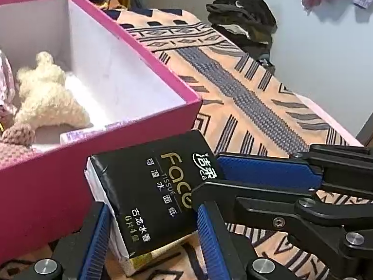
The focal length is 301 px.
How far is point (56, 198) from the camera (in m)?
0.17
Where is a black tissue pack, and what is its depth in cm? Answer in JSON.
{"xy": [154, 190], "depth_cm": 12.7}
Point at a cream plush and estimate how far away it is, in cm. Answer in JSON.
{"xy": [49, 98], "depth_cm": 26.4}
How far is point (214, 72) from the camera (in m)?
0.46
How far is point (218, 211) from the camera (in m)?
0.11
